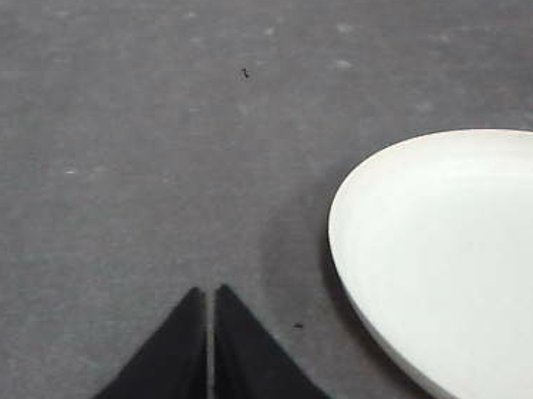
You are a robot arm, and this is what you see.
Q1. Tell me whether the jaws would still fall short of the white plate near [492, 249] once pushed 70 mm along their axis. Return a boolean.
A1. True

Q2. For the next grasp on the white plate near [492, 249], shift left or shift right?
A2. Right.

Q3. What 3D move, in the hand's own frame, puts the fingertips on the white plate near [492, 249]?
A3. Right by 133 mm; down by 81 mm; forward by 168 mm.

